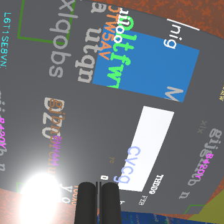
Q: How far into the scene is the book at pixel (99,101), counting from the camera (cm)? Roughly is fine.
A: roughly 13 centimeters
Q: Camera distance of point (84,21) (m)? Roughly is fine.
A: roughly 0.11 meters
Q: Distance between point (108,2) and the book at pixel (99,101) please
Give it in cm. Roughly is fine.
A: roughly 7 centimeters
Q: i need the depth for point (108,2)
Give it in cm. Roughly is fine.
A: roughly 12 centimeters
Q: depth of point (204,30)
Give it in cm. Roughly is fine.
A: roughly 13 centimeters
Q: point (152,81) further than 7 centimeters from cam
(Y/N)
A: Y
